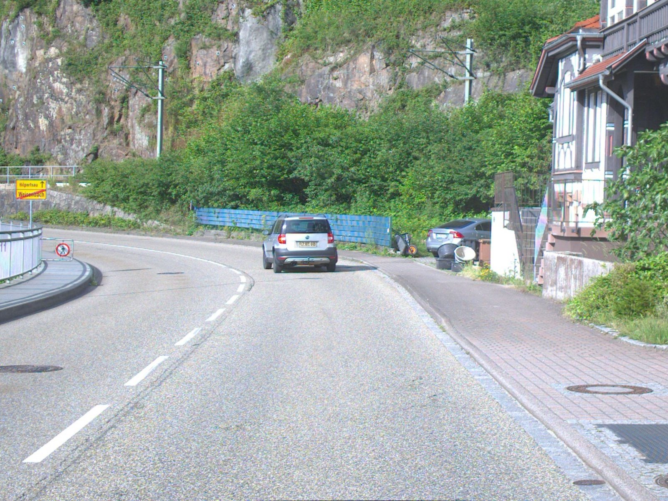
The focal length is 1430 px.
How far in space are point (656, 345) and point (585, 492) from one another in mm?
9198

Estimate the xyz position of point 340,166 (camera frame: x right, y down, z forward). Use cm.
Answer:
(27, -358, 6128)

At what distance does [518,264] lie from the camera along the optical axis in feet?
117

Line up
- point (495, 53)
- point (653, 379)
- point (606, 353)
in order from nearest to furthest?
1. point (653, 379)
2. point (606, 353)
3. point (495, 53)

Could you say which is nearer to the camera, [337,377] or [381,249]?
[337,377]

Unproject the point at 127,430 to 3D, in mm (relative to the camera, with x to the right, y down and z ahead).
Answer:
(-1582, 1364, 10971)

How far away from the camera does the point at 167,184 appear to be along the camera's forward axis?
75145 mm

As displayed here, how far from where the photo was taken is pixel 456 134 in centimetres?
6096

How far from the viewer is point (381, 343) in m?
18.9

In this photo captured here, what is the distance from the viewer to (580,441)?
10.2 m

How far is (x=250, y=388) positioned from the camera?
45.6ft

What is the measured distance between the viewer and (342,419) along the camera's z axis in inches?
455

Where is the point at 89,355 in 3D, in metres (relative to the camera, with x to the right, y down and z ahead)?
(-2.94, 1.25, 17.27)

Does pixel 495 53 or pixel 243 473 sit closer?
pixel 243 473

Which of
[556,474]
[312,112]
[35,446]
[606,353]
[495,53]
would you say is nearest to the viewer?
[556,474]

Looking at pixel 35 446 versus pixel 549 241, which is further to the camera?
pixel 549 241

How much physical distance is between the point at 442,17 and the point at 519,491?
72.1m

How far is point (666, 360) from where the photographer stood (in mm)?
16255

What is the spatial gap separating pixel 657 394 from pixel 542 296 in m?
14.0

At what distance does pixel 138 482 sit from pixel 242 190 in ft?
193

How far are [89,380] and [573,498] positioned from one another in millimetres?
7506

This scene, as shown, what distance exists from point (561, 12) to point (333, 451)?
6658 cm

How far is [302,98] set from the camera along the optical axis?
69274 millimetres
